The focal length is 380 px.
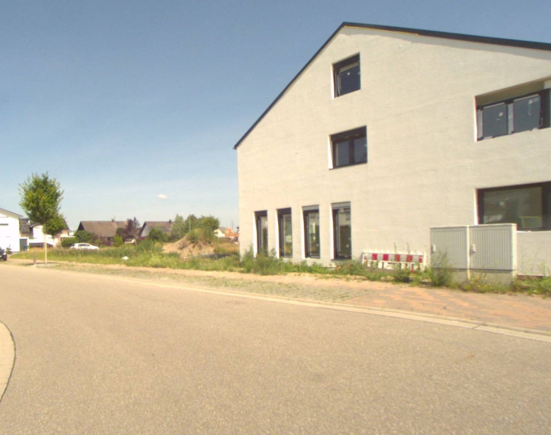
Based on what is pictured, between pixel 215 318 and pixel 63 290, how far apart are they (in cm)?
670

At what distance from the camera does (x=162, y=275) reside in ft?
48.3

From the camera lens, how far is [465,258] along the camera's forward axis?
9.68 metres

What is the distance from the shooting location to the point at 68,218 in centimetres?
4830

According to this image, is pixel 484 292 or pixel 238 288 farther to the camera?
pixel 238 288

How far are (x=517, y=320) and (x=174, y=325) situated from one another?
5.81 meters

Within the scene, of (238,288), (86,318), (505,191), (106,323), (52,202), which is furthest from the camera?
(52,202)

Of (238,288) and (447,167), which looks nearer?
(238,288)

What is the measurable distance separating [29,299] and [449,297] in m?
10.6

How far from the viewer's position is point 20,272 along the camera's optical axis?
1780 centimetres

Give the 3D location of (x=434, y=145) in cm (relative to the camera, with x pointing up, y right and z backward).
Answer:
(227, 483, -1418)

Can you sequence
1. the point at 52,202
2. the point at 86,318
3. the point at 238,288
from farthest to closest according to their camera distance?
the point at 52,202 → the point at 238,288 → the point at 86,318

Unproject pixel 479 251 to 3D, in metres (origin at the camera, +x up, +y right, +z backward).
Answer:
(-0.78, 4.25, -9.63)

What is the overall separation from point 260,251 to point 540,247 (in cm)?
1041

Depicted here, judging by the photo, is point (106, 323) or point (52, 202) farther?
point (52, 202)

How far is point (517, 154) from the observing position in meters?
12.8

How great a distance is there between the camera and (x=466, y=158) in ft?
44.7

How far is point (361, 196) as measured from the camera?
15751 mm

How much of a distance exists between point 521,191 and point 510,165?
31.8 inches

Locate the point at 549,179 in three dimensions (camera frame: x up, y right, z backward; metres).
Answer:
(0.93, 7.01, -12.39)

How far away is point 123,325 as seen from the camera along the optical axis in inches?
267

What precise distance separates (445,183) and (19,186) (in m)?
21.7

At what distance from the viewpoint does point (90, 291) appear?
11080mm
